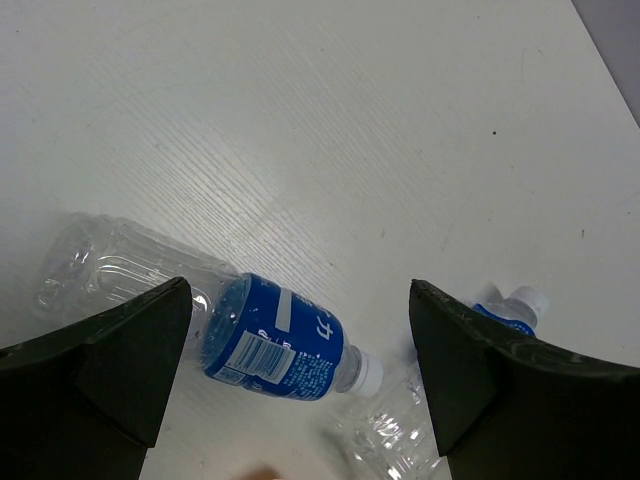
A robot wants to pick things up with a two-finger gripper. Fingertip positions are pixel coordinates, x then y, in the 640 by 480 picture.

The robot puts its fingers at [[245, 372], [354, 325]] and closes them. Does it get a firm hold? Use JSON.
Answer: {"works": false, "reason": "finger_hits_object"}

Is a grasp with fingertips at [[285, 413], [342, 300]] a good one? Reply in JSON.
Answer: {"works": true}

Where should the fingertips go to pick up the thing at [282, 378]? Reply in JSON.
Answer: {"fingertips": [[273, 411], [322, 289]]}

